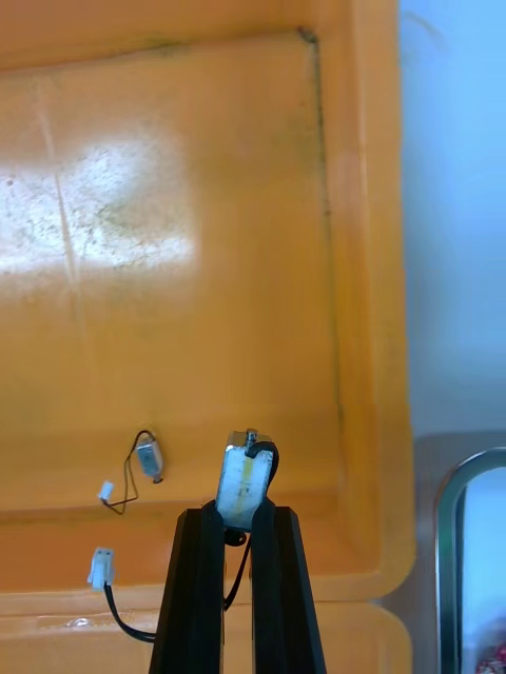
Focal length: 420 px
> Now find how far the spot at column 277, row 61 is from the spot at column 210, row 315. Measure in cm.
14.2 cm
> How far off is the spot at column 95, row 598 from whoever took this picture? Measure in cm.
21.6 cm
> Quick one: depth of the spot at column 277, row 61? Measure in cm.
21.6 cm
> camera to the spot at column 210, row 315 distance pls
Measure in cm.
24.6 cm
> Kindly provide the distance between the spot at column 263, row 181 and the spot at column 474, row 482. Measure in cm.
22.6 cm
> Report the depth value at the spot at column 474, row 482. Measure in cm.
25.8 cm
